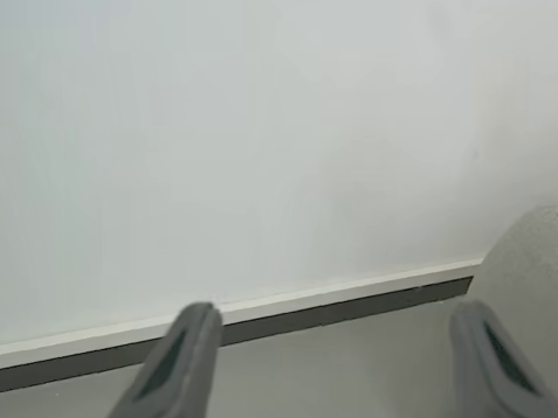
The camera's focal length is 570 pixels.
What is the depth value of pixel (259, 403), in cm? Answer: 70.8
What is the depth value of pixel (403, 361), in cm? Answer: 79.2
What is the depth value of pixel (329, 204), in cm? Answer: 74.3
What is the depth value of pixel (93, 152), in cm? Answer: 59.7
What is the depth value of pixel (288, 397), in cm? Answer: 71.9
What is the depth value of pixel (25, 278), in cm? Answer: 63.8
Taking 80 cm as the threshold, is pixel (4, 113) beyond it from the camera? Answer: no
